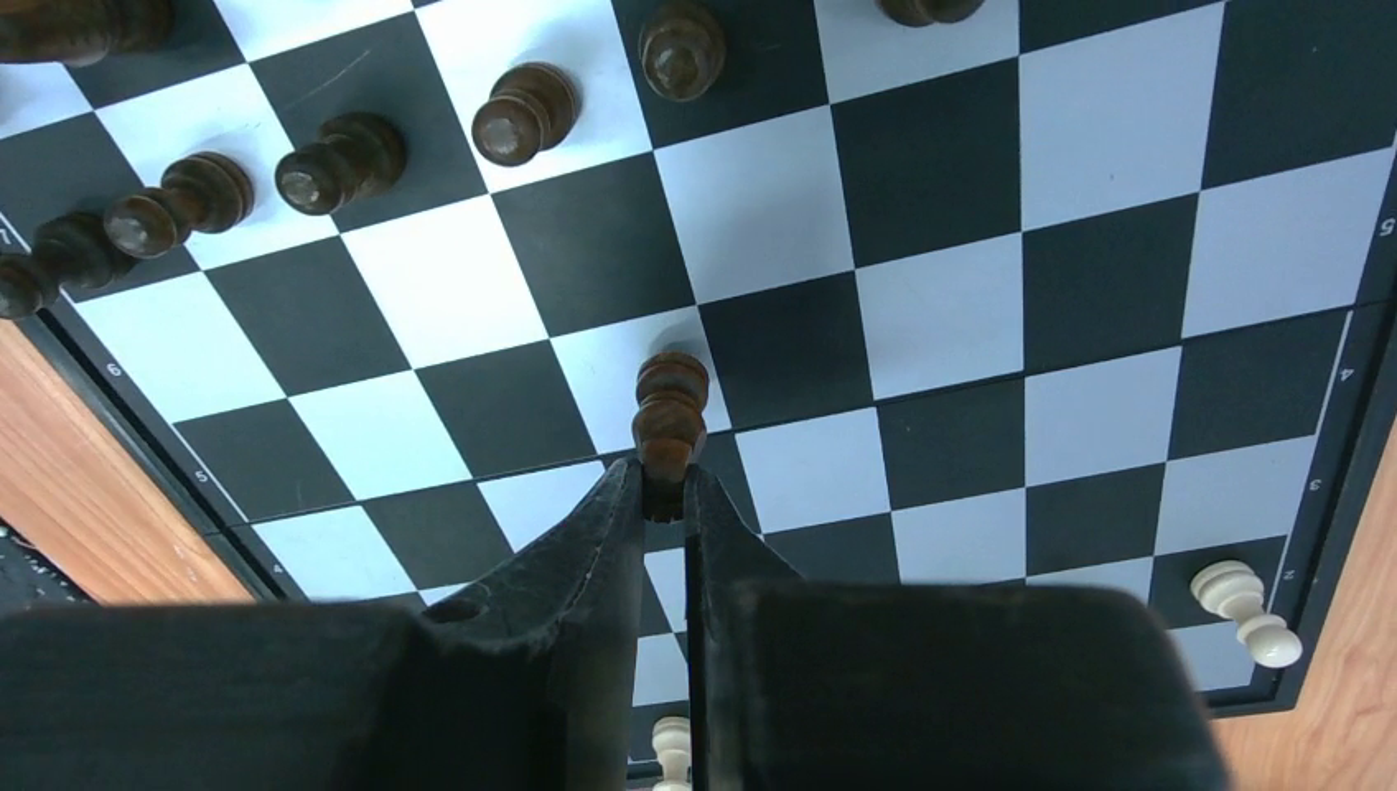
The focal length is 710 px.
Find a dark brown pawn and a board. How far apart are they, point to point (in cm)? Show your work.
Dark brown pawn: at (201, 201), depth ≈ 13.9 cm
Board: at (1002, 238), depth ≈ 15.0 cm
Offset in the image plane ≈ 16.4 cm
Depth offset = 15.0 − 13.9 = 1.1 cm
Distance = √(offset in the image plane² + depth offset²) = √(16.4² + 1.1²) = 16.4 cm
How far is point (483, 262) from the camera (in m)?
0.156
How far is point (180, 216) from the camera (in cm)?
13.3
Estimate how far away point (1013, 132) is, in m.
0.138
